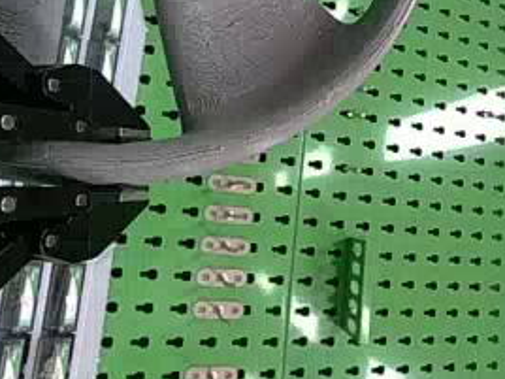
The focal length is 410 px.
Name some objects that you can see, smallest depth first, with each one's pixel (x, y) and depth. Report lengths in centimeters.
1. beige metal hook plate: [202, 310], 63.3 cm
2. beige metal hook plate: [221, 278], 64.6 cm
3. beige metal hook plate: [211, 244], 64.7 cm
4. beige metal hook plate: [217, 214], 65.5 cm
5. beige metal hook plate: [219, 183], 66.1 cm
6. green metal bracket: [351, 300], 67.2 cm

